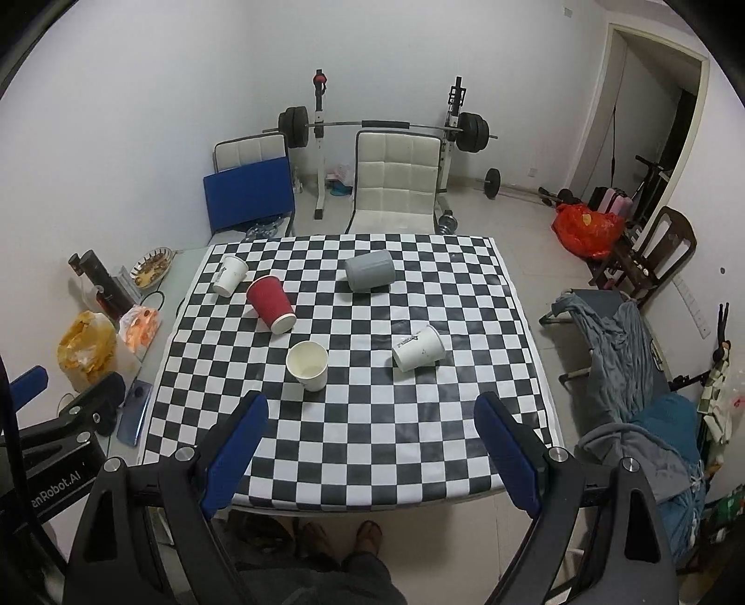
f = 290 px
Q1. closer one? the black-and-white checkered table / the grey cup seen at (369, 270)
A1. the black-and-white checkered table

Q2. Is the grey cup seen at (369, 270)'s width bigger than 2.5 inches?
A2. yes

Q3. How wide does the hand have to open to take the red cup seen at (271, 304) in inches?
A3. 3.1 inches

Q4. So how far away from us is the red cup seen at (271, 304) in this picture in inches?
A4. 23.0 inches

